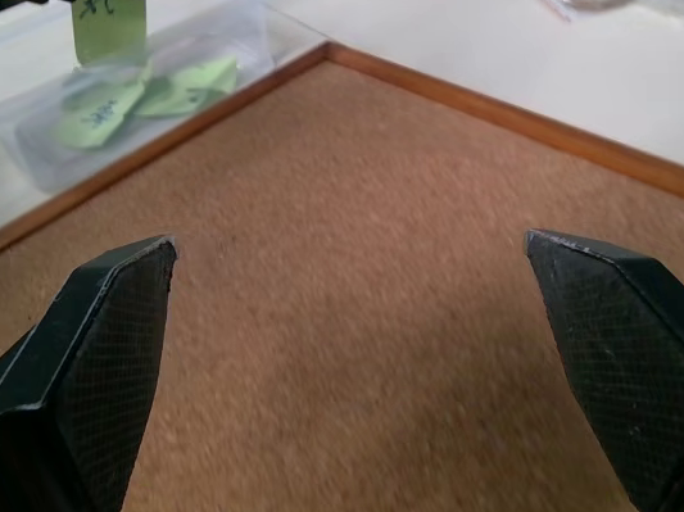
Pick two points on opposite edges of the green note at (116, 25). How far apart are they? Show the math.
Real size ~ 4.6 cm
Opposite edges: (73, 25), (145, 25)
Apparent size = 145 - 73 = 72 px
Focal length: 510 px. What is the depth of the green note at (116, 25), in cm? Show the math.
Depth = focal length * real size / apparent size = 510 * 4.6 / 72 = 32.6 cm
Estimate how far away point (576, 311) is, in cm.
8.4
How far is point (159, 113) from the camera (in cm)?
35.5
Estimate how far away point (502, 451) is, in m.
0.158
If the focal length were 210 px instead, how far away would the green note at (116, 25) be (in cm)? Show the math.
Depth = focal length * real size / apparent size = 210 * 4.6 / 72 = 13.4 cm
